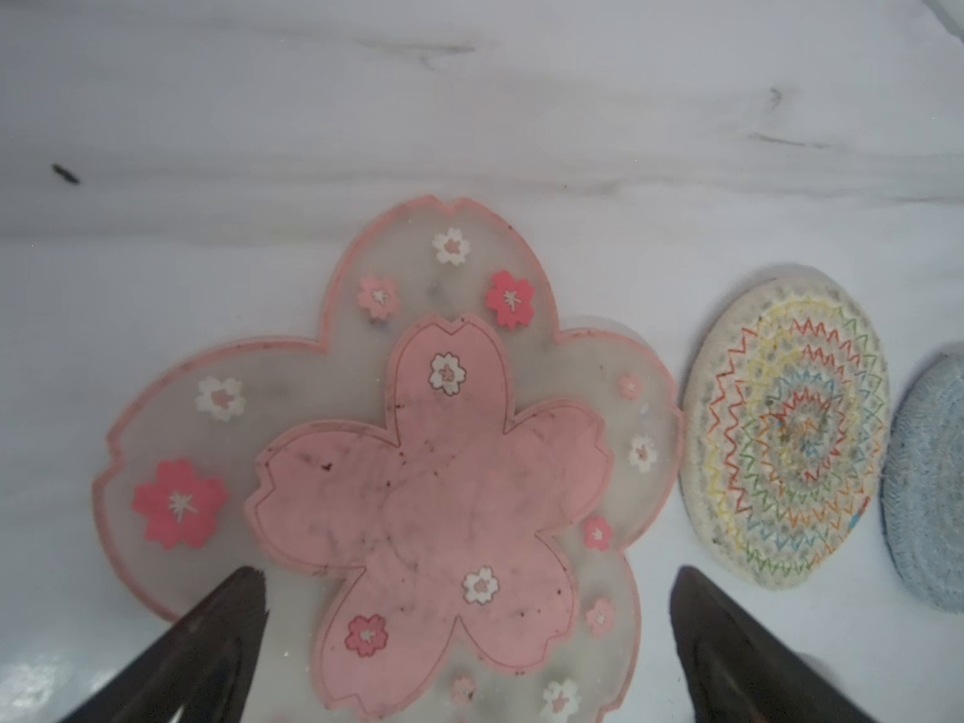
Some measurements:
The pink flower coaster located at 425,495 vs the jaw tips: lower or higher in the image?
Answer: Higher.
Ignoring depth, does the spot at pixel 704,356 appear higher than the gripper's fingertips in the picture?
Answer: Yes.
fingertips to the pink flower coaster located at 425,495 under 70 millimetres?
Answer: Yes.
